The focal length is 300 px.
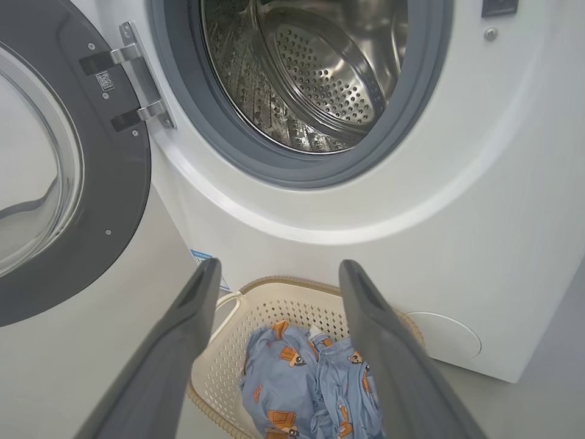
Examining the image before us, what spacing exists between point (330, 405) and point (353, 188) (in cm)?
26.9

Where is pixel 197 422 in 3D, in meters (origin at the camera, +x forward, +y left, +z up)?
(0.442, 0.144, -0.310)

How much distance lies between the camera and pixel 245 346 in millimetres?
481

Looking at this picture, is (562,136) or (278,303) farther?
(278,303)

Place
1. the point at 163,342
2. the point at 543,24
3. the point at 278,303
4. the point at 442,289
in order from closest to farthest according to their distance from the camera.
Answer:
the point at 163,342 < the point at 543,24 < the point at 442,289 < the point at 278,303

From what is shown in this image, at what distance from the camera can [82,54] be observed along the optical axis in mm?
326

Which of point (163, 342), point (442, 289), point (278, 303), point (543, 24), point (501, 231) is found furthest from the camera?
point (278, 303)

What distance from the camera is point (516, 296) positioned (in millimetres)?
314

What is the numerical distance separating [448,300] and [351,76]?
43.6 cm

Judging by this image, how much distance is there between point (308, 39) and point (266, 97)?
13.2 cm

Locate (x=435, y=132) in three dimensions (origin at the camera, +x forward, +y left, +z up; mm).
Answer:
(273, -126, 77)

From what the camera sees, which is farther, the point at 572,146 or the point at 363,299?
the point at 572,146

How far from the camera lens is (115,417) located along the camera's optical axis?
5.1cm

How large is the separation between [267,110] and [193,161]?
0.766ft

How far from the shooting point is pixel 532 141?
22.6 centimetres

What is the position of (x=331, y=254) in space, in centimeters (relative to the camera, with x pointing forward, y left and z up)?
(41.1, -5.2, -4.9)

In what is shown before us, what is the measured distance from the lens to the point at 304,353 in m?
0.423

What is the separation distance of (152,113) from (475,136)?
1.248ft

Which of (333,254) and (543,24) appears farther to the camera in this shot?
(333,254)

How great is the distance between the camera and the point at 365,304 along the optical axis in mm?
81

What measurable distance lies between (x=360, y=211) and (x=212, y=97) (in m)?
0.253

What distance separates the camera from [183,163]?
458 mm

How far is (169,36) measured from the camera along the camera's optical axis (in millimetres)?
339
